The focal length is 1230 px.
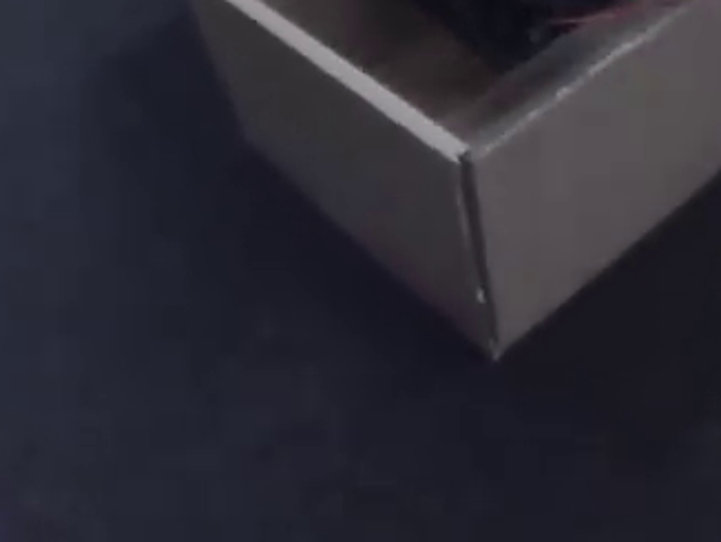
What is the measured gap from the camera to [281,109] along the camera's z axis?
366 millimetres

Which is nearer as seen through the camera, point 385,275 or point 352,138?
point 352,138

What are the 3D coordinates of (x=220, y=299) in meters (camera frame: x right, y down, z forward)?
(-0.045, 0.009, 0.392)

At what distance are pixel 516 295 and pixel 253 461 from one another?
0.303ft

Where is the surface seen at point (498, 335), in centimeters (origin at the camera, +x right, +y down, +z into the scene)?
(4.0, 1.8, 35.0)

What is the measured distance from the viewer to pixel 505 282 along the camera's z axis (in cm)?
32.9

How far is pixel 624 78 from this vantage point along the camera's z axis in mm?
301

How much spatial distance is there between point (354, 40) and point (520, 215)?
0.448ft

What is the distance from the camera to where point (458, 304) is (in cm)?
35.3

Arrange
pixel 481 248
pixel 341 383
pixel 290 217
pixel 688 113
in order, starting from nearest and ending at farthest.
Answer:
pixel 481 248, pixel 688 113, pixel 341 383, pixel 290 217

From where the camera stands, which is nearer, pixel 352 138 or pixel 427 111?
pixel 352 138

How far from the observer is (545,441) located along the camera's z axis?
0.35 meters

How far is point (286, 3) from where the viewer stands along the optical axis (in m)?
0.39

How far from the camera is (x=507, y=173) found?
29.2 cm

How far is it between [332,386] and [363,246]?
0.05 m

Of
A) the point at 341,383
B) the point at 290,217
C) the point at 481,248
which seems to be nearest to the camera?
the point at 481,248

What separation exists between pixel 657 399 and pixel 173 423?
0.483ft

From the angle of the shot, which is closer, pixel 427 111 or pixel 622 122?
pixel 622 122

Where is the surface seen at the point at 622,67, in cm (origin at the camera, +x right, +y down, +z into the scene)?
(6.5, -5.2, 29.6)

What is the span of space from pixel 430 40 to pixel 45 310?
0.550 feet

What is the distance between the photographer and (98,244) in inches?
16.16

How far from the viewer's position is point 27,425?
376 mm

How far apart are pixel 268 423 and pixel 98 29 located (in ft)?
0.63
